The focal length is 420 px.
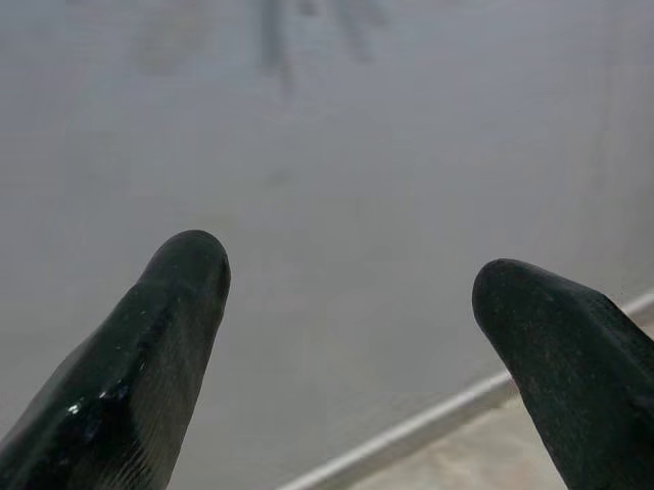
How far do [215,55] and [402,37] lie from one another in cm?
20.2

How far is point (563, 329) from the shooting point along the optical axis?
71mm

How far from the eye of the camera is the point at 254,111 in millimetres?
427

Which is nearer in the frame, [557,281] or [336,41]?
[557,281]

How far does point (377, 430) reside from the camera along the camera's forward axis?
0.843 metres

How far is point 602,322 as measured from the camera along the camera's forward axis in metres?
0.068

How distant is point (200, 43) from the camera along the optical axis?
0.378 meters

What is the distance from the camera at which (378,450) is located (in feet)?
2.794

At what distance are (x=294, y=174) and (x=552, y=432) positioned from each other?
0.428 m

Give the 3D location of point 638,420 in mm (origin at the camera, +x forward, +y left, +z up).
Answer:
(57, -43, -24)

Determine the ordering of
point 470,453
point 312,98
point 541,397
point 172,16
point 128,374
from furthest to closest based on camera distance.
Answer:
point 470,453 → point 312,98 → point 172,16 → point 541,397 → point 128,374

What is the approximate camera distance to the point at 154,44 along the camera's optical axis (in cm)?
36.4

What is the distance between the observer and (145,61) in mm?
368

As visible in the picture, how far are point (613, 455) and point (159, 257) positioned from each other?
0.087 metres

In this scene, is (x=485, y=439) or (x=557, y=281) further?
(x=485, y=439)

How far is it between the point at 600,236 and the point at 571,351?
2.971 feet

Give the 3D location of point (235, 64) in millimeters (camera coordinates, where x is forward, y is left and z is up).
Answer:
(398, 89, 172)

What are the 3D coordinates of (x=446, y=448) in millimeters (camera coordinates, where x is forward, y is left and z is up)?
(848, -241, -416)

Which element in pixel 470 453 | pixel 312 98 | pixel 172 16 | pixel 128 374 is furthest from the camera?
pixel 470 453

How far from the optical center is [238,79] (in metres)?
0.405

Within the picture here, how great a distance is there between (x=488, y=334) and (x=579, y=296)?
1.09 inches

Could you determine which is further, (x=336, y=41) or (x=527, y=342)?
(x=336, y=41)

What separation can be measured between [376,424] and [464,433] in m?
0.193
